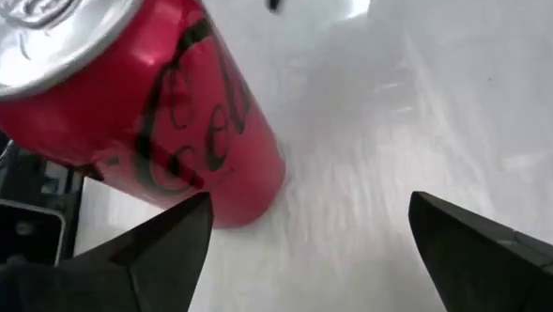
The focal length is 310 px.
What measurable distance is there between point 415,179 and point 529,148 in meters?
0.06

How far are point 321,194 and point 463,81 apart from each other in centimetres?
10.4

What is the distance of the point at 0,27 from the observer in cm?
8.0

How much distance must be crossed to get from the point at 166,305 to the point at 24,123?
0.06 m

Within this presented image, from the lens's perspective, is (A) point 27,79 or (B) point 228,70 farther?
(B) point 228,70

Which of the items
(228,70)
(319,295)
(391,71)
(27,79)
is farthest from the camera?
(391,71)

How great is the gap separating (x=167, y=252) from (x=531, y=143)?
174mm

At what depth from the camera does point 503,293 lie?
2.60 inches

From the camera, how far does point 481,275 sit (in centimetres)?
7.2

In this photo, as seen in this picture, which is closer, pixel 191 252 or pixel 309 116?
pixel 191 252

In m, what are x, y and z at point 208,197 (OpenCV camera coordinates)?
(-0.022, 0.014, 0.101)

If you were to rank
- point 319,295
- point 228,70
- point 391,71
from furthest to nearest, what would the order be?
1. point 391,71
2. point 319,295
3. point 228,70

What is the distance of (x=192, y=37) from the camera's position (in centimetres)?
8.6

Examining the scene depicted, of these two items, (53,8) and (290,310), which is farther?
(290,310)

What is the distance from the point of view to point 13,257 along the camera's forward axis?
0.16 meters

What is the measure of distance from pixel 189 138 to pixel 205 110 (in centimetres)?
1.0

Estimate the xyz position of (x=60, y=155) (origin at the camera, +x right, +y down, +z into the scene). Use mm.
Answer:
(-58, 0, 82)

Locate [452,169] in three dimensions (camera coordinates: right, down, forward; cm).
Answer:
(9.1, 0.7, 15.5)

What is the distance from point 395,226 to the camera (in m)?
0.15

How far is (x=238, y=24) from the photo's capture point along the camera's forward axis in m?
0.24

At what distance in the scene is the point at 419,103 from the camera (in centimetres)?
17.4

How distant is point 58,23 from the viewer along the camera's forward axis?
0.244 feet

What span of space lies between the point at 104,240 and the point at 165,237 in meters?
0.16
